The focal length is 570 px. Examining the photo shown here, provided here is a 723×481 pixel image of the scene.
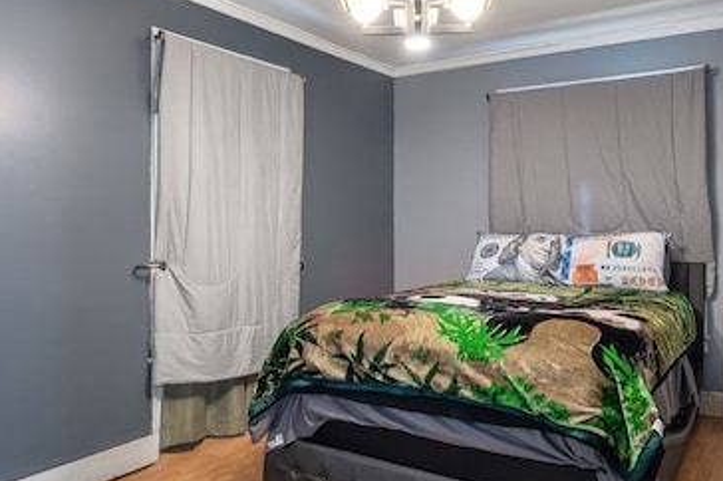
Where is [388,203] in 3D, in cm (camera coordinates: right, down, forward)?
(24, -31, 476)

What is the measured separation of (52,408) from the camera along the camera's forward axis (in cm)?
268

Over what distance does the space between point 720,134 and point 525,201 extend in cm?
133

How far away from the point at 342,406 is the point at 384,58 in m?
3.07

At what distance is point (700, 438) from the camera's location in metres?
3.11

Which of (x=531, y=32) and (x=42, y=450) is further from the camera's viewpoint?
(x=531, y=32)

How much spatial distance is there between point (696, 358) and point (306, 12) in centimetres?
319

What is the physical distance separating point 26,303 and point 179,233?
751mm

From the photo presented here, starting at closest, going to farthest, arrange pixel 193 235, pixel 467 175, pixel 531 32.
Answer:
pixel 193 235, pixel 531 32, pixel 467 175

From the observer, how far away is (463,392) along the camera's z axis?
1.99m

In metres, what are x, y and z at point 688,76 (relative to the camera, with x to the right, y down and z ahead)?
(2.08, -1.04, 3.41)

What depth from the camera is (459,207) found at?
14.8 ft

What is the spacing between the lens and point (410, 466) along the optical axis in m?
2.15

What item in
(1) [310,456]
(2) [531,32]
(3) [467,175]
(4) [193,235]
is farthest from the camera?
(3) [467,175]

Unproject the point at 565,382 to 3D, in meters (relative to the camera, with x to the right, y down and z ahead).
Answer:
(0.66, 0.45, 1.80)

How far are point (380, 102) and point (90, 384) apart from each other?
2940 millimetres

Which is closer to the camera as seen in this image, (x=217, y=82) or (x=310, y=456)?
(x=310, y=456)

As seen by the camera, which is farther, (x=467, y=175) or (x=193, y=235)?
(x=467, y=175)

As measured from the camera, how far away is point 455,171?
14.8 feet

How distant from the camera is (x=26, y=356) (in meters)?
2.59

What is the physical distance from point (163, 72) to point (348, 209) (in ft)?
5.75

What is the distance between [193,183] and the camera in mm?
3125

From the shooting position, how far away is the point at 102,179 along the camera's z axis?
9.29 ft
